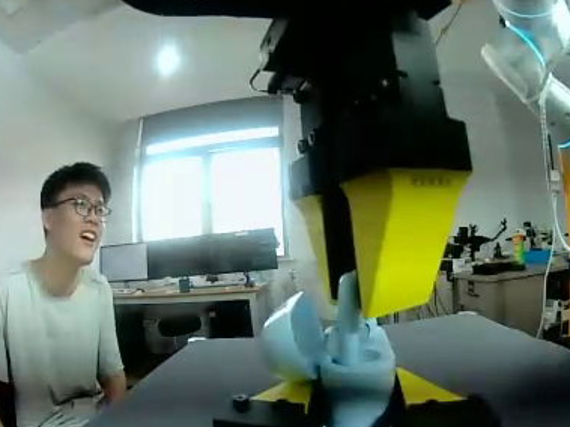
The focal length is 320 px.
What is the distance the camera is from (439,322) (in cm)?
60.9

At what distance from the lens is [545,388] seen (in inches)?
8.64

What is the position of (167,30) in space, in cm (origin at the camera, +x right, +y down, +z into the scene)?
(-95.9, -138.3, 200.5)

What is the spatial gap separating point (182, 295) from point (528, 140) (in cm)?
349.6

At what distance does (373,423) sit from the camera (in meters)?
0.076

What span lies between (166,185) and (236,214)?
838 mm

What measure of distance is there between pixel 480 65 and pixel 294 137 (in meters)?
1.901

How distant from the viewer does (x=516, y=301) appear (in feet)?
4.023

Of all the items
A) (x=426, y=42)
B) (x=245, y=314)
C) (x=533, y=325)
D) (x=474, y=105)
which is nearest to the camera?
(x=426, y=42)

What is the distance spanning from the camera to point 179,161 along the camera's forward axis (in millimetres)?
3115

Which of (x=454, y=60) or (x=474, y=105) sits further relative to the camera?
(x=474, y=105)

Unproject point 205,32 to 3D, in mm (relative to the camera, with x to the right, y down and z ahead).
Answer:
(-673, -1374, 2085)

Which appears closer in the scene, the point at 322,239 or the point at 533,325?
the point at 322,239

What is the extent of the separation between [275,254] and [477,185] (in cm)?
194.3

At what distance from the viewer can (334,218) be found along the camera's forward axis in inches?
3.65

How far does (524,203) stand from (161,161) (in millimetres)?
3688

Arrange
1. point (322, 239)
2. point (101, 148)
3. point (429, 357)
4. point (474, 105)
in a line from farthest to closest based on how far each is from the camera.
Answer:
point (101, 148), point (474, 105), point (429, 357), point (322, 239)

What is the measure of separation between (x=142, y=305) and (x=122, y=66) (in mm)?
2044

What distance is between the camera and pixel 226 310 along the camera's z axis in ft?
6.992

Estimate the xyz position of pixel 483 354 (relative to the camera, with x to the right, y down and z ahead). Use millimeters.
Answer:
(294, 211, 374)

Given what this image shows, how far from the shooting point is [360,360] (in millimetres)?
81

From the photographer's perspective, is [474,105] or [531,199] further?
[474,105]

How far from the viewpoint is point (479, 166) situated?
8.453 feet
